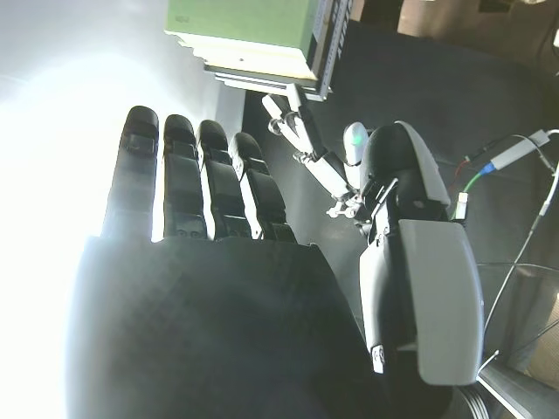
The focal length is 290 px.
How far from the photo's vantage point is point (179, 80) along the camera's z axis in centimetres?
53.0

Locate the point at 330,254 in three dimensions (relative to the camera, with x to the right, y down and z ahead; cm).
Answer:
(12.8, 7.4, 88.6)

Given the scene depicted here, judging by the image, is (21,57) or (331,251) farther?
(331,251)

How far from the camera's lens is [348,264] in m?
0.887

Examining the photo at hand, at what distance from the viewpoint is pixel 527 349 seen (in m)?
0.849

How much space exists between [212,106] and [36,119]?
0.325 meters

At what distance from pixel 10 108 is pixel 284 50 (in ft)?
1.118

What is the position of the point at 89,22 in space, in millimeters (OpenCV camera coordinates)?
(-276, -288, 388)

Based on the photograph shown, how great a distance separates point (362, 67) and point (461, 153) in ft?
1.237

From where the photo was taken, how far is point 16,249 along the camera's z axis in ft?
1.234

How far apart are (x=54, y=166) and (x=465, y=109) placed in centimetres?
96.9

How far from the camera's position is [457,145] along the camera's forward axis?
0.828 meters

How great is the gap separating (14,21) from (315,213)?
2.336 ft

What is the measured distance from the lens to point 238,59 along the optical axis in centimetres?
37.9

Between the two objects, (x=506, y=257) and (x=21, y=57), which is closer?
(x=21, y=57)

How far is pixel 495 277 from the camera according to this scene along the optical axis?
2.809 ft

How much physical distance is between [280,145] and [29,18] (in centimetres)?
60.5

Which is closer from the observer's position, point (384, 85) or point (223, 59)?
point (223, 59)

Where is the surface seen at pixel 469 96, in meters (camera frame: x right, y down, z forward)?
(0.518, -0.382, 0.816)

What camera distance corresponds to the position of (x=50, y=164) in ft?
1.294

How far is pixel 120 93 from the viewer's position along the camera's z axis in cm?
45.0
